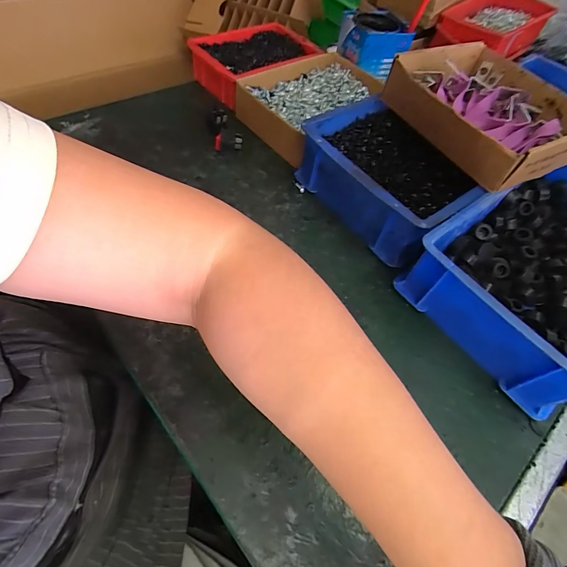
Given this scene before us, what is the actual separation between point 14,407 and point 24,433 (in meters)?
0.023

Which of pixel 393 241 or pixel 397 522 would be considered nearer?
pixel 397 522

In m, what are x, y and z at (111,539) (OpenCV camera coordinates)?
(-0.182, 0.270, 0.364)

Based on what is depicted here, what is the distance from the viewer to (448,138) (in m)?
0.408

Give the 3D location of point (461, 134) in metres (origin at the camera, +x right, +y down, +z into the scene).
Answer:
(0.199, -0.167, 0.386)

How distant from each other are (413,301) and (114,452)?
363mm

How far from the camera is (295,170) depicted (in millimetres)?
486

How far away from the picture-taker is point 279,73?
543 mm

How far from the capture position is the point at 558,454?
0.328 metres

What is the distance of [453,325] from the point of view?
0.369 metres

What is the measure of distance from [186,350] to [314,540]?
190 millimetres

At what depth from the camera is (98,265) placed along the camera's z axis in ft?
0.505

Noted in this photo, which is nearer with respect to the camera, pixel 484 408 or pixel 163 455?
pixel 484 408

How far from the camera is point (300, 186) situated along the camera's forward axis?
1.557 feet

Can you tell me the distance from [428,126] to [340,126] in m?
0.111

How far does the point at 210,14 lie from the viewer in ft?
2.513

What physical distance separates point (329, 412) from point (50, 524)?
0.284 meters

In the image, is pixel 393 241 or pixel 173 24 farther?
pixel 173 24

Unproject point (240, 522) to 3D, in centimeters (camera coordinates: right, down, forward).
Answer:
(-3.3, 18.6, 26.8)

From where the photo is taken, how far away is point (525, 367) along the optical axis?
1.039ft

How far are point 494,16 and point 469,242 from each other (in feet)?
1.891

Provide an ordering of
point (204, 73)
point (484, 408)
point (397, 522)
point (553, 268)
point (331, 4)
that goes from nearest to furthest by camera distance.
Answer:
point (397, 522) < point (484, 408) < point (553, 268) < point (204, 73) < point (331, 4)

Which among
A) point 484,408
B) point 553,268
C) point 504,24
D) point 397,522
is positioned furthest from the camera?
point 504,24
